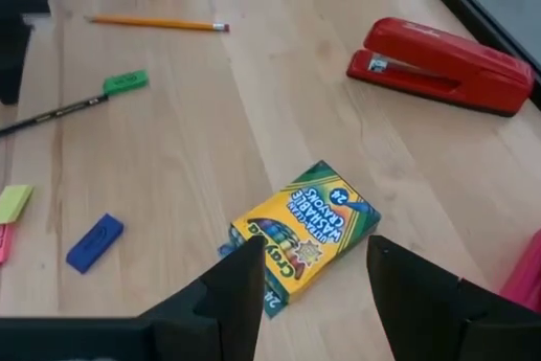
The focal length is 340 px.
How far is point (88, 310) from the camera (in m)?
0.26
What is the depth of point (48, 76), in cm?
38.9
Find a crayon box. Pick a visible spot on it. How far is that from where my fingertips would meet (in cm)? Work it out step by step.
Where the fingertips would meet: pixel (317, 247), depth ≈ 10.9 cm
Crayon box: pixel (302, 232), depth ≈ 26.7 cm
Ahead = object depth − fingertip depth = 26.7 − 10.9 = 15.8 cm
Right of the fingertips ≈ 0.4 cm
Down from the fingertips ≈ 1.6 cm
Straight-line distance = √(ahead² + right² + down²) = √(15.8² + 0.4² + 1.6²) = 15.9 cm
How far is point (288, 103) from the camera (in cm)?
36.6
